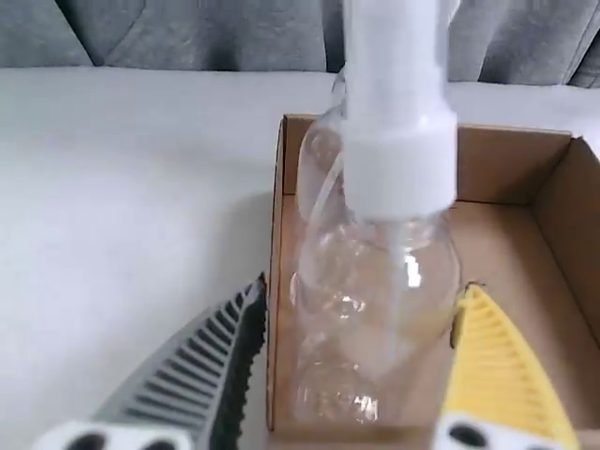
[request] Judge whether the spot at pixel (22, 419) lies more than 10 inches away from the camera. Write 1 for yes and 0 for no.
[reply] 0
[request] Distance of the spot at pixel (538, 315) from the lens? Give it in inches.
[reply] approx. 8.9 inches
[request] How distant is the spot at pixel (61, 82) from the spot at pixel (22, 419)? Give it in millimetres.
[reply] approx. 302 millimetres
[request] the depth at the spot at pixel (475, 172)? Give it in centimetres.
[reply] approx. 26.8 centimetres
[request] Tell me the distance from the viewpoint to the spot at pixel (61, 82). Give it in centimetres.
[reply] approx. 36.9 centimetres
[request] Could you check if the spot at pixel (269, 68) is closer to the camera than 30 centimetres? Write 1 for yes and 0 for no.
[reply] 0
